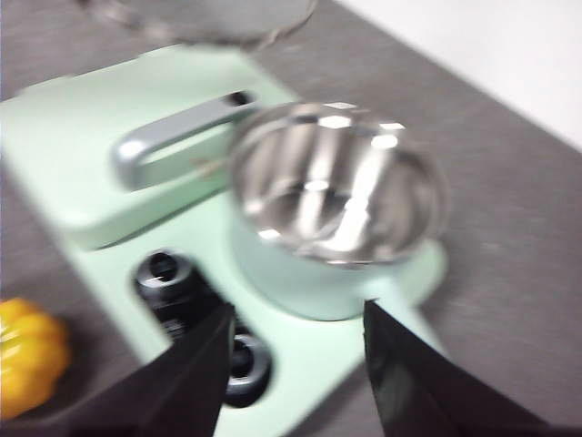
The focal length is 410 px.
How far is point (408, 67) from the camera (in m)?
0.666
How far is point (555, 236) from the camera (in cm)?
48.7
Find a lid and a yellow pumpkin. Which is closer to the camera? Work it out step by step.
Lid: pixel (64, 127), depth: about 34.3 cm
Yellow pumpkin: pixel (35, 352), depth: about 27.5 cm
Depths: 27.5 < 34.3
Closer to the camera: yellow pumpkin
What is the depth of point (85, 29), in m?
0.578
